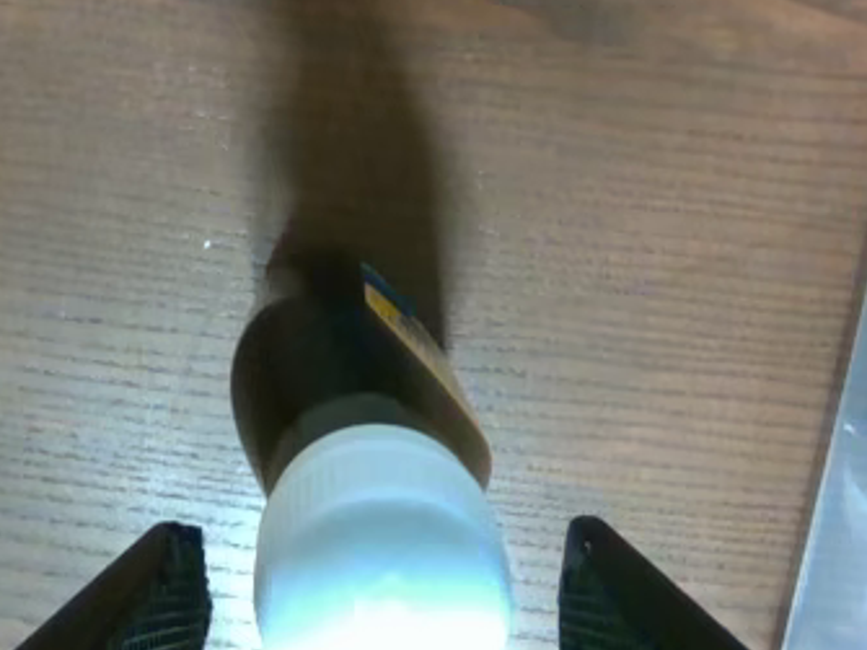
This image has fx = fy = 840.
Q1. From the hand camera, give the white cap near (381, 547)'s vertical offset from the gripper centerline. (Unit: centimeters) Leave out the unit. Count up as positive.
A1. +0.5

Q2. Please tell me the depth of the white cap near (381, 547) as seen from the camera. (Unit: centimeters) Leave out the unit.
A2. 9.1

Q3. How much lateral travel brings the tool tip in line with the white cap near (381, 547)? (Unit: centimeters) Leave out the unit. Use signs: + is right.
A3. +0.3

